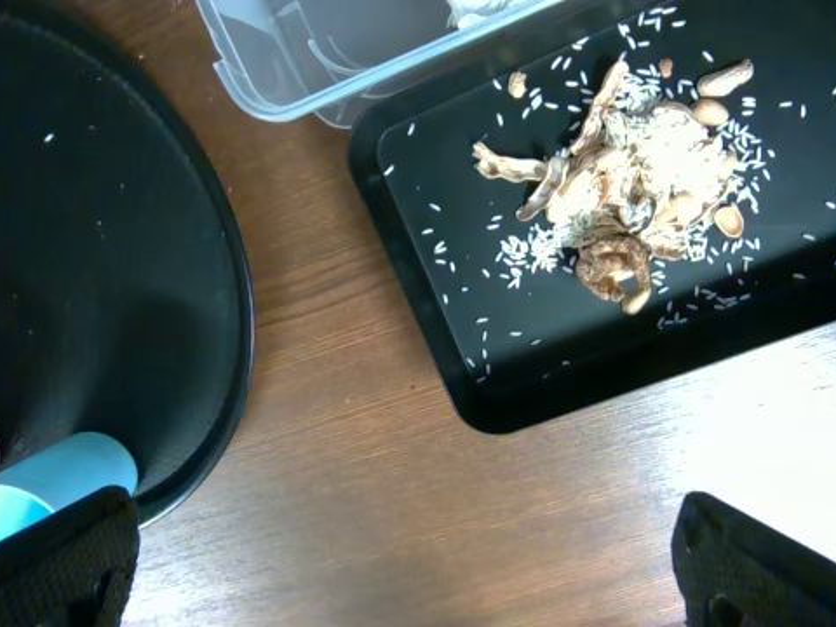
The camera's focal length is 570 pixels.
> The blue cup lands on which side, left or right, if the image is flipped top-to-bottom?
left
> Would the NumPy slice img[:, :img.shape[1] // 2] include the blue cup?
yes
